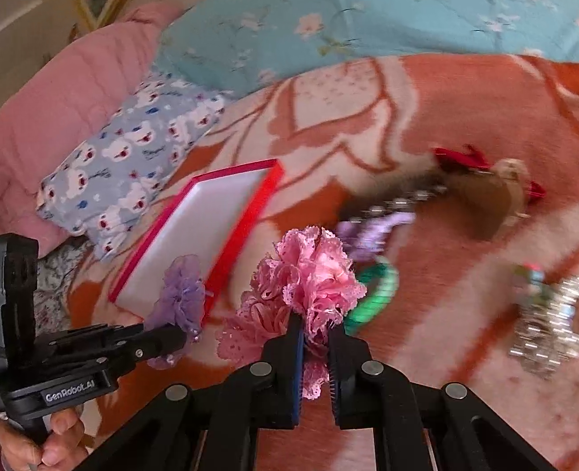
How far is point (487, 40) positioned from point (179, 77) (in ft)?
2.578

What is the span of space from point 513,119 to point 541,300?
265mm

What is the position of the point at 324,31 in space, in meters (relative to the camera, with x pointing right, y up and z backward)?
(0.061, 0.414, -0.446)

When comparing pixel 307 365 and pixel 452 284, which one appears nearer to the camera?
pixel 307 365

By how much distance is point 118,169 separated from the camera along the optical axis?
53.5 centimetres

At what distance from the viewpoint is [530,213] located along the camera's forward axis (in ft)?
0.574

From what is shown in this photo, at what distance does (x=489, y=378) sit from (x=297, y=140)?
17.35 inches

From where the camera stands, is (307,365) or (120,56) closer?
(307,365)

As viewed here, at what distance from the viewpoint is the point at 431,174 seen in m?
0.283

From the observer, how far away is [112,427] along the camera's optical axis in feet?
0.774

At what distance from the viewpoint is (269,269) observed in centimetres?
13.3

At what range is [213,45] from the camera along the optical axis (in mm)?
580

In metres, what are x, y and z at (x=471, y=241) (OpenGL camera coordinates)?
(0.154, -0.005, -0.199)

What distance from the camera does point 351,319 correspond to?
0.664 feet

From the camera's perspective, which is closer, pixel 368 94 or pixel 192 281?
pixel 192 281

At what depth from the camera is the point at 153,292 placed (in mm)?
364

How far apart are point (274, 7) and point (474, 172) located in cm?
52.9
